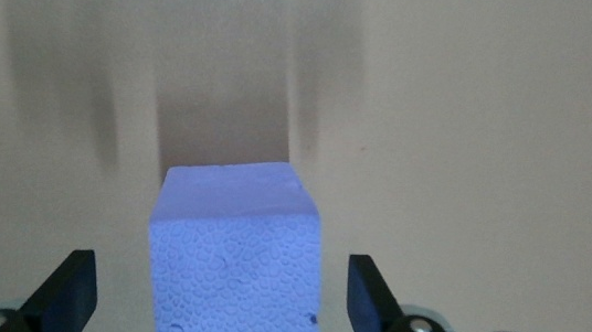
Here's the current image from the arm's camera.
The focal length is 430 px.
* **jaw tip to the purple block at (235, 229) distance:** 29 mm
